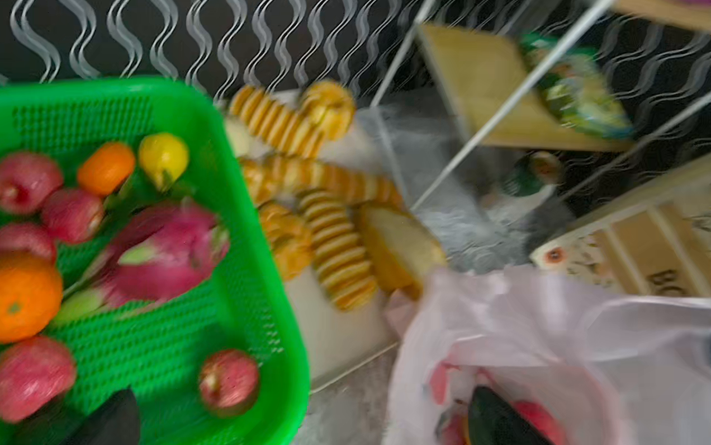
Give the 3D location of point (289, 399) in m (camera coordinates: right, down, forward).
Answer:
(-0.056, 0.134, 0.311)

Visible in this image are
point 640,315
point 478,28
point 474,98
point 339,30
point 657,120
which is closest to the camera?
point 640,315

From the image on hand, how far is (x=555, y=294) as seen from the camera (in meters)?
0.27

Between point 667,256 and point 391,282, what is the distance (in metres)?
0.33

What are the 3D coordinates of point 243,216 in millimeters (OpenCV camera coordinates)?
(-113, -6, 363)

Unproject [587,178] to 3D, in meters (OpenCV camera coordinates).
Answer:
(0.422, -0.080, 0.756)

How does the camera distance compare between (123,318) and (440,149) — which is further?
(440,149)

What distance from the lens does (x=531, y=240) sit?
665mm

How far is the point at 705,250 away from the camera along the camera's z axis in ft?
1.59

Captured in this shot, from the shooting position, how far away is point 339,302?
0.45m

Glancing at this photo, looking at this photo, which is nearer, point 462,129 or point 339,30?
point 462,129

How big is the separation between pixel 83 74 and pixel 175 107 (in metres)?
0.10

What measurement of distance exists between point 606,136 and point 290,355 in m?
0.51

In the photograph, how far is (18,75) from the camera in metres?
0.34

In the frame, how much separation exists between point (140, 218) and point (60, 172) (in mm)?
119

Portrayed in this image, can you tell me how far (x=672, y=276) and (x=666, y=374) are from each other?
0.31 m

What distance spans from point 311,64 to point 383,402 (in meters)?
0.44

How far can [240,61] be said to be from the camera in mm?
479

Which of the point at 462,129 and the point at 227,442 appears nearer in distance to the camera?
the point at 227,442

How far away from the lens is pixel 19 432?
0.26 m

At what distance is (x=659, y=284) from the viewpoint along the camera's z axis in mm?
523

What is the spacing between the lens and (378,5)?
0.54 m

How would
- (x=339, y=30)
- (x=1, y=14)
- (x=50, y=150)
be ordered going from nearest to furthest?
(x=1, y=14) < (x=50, y=150) < (x=339, y=30)
